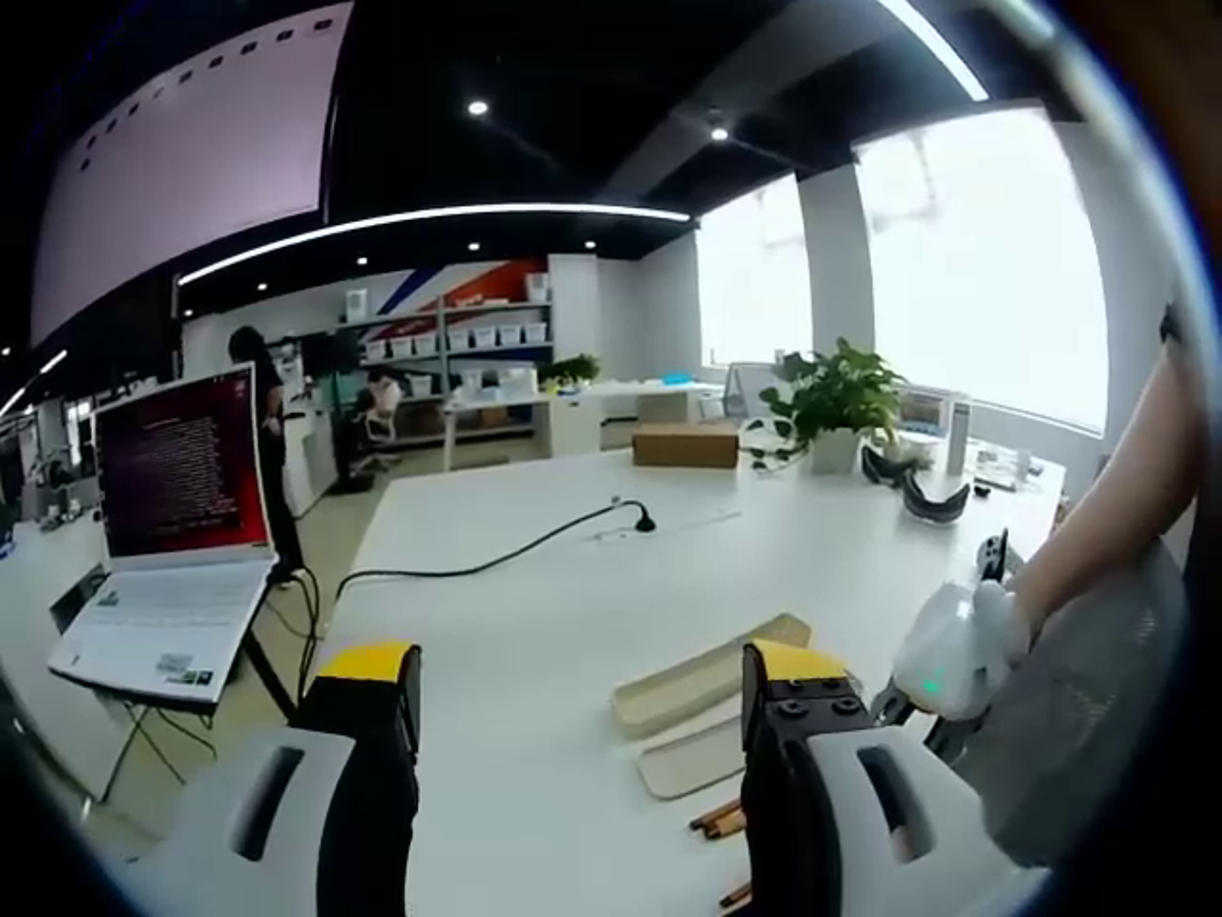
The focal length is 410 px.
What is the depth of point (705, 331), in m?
4.778
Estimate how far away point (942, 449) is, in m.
1.093
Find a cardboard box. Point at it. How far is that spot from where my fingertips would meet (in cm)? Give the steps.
Where the fingertips would meet: pixel (592, 620), depth ≈ 12.4 cm
Cardboard box: pixel (659, 444), depth ≈ 112.7 cm
Ahead = object depth − fingertip depth = 112.7 − 12.4 = 100.3 cm
Right of the fingertips ≈ 17.0 cm
Down from the fingertips ≈ -10.8 cm
Distance = √(ahead² + right² + down²) = √(100.3² + 17.0² + (-10.8)²) = 102.3 cm
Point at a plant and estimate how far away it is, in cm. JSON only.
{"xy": [842, 390], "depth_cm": 95.3}
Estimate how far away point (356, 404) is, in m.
4.042
